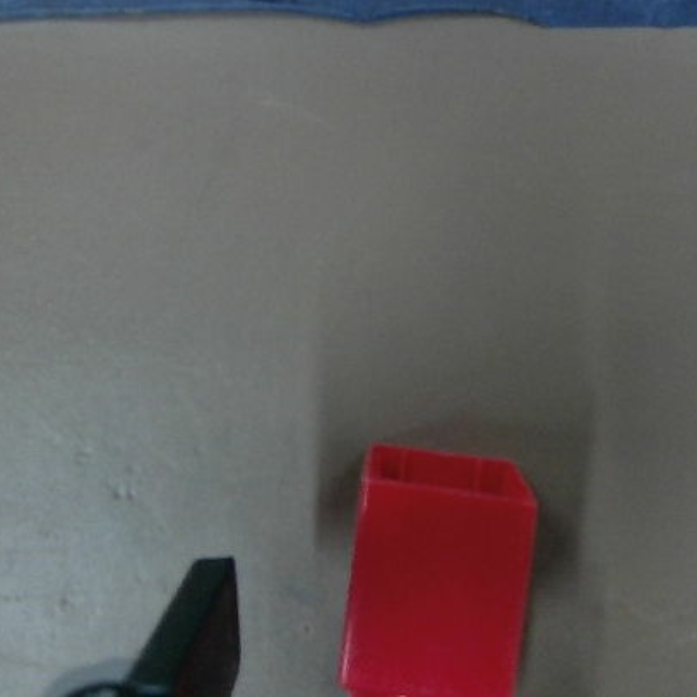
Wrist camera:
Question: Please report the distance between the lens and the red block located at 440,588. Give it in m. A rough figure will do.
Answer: 0.14 m.

